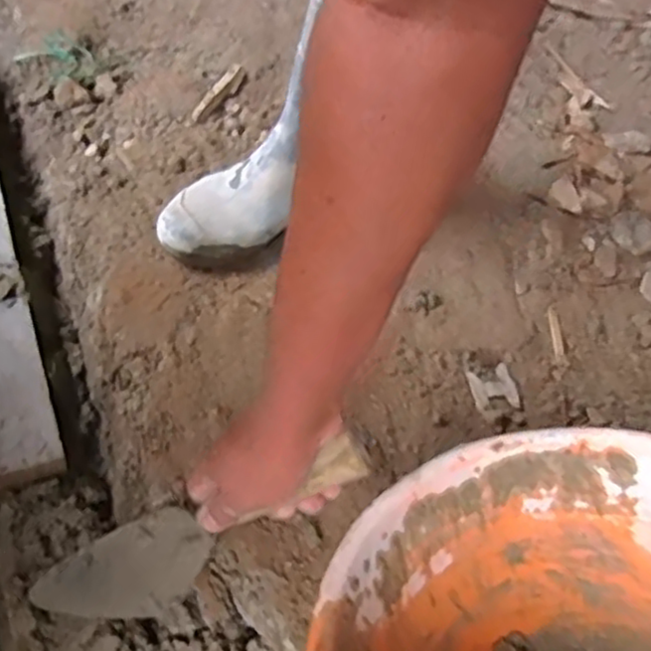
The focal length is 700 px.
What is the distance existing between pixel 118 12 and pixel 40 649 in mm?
916

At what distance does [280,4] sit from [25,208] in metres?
0.54

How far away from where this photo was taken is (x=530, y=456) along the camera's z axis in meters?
0.48

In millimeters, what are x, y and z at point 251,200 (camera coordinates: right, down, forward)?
(-82, -133, 753)

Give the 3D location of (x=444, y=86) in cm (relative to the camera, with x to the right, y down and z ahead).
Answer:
(5.2, -10.9, 34.0)

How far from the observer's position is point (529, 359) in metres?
0.76

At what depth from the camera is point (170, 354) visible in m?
0.68

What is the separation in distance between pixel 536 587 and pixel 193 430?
1.005 ft

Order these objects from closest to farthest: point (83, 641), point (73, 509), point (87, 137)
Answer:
1. point (83, 641)
2. point (73, 509)
3. point (87, 137)

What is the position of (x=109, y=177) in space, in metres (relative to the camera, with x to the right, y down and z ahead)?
(-0.269, -0.183, 0.845)

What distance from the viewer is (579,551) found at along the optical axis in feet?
1.67

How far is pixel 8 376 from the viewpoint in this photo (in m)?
0.64

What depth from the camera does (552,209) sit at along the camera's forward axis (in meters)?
0.88

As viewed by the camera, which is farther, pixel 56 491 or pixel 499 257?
pixel 499 257

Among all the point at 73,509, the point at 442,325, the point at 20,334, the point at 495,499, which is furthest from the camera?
the point at 442,325

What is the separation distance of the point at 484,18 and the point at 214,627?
50.3cm

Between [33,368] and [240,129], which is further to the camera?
[240,129]

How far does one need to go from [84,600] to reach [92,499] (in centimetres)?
10.3

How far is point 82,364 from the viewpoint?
2.294 feet

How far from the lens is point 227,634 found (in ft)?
1.92

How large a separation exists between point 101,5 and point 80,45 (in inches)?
4.03

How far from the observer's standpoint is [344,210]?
362mm

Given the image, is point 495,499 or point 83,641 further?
point 83,641
